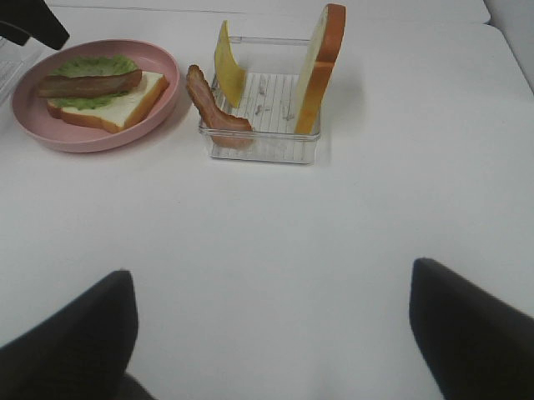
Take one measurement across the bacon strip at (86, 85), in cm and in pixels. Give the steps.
True span ~ 12.4 cm
Edges: (38, 88), (139, 82)
Span in pixels = sqrt((139 - 38)**2 + (88 - 82)**2) = 101 px
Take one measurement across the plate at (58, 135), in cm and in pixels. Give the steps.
True span ~ 20.1 cm
Edges: (15, 116), (178, 75)
Span in pixels = sqrt((178 - 15)**2 + (116 - 75)**2) = 168 px
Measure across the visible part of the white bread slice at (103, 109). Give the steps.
True span ~ 12.3 cm
Edges: (66, 121), (162, 91)
Span in pixels = sqrt((162 - 66)**2 + (121 - 91)**2) = 101 px
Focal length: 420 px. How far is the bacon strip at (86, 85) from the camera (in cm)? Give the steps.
Distance from the camera = focal length * true span / span in pixels = 420 * 12.4 / 101 = 51.6 cm
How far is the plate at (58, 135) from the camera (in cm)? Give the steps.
Distance from the camera = focal length * true span / span in pixels = 420 * 20.1 / 168 = 50.2 cm
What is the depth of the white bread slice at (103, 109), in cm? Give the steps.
Distance from the camera = focal length * true span / span in pixels = 420 * 12.3 / 101 = 51.1 cm
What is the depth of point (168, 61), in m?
0.566
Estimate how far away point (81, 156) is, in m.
0.492
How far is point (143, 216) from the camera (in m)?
0.435
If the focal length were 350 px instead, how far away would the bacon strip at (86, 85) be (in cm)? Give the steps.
Distance from the camera = focal length * true span / span in pixels = 350 * 12.4 / 101 = 43.0 cm
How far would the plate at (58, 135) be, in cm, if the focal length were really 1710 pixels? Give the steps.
Distance from the camera = focal length * true span / span in pixels = 1710 * 20.1 / 168 = 204.6 cm
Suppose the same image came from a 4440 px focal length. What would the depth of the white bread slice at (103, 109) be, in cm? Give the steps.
Distance from the camera = focal length * true span / span in pixels = 4440 * 12.3 / 101 = 540.7 cm
